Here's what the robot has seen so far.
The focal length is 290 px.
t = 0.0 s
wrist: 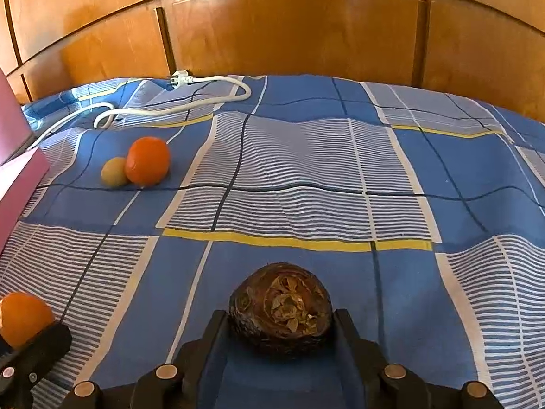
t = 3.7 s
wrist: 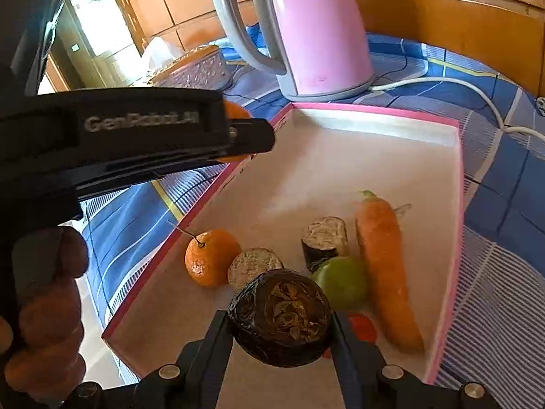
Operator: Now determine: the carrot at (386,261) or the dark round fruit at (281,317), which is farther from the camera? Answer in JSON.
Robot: {"answer": "carrot"}
